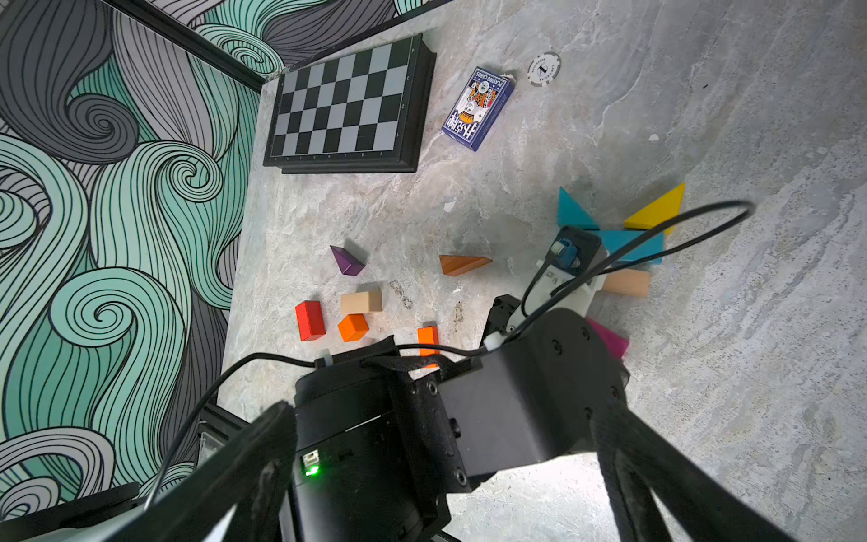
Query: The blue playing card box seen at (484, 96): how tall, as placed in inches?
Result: It stands 0.7 inches high.
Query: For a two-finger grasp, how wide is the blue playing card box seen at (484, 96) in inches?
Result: Probably around 2.4 inches.
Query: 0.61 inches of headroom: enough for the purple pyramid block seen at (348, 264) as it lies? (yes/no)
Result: No.
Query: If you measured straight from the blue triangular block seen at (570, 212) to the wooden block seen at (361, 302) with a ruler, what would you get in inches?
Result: Approximately 11.8 inches.
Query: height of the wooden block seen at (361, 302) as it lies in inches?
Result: I'd say 1.0 inches.
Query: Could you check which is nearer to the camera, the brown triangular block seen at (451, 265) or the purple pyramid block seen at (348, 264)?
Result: It looks like the brown triangular block is nearer.
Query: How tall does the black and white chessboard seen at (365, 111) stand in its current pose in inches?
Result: It's 1.6 inches tall.
